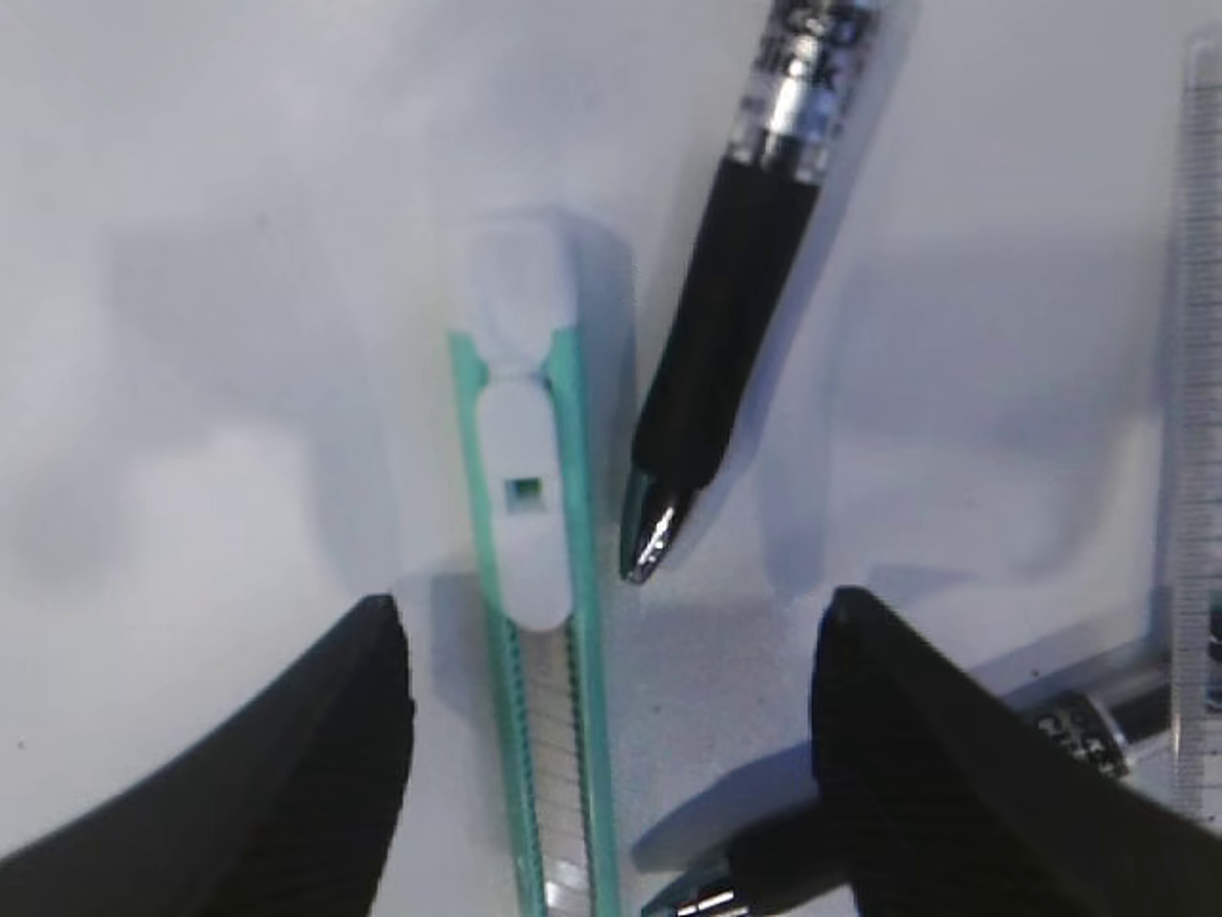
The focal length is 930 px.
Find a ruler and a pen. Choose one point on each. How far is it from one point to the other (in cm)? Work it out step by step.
Ruler: at (1194, 444), depth ≈ 12.5 cm
Pen: at (812, 56), depth ≈ 10.0 cm
Offset in the image plane ≈ 7.0 cm
Depth offset = 12.5 - 10.0 = 2.5 cm
Total distance = √(offset in the image plane² + depth offset²) = √(7.0² + 2.5²) = 7.4 cm
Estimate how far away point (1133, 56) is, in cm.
11.0
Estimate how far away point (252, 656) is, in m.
0.134
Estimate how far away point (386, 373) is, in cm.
12.1
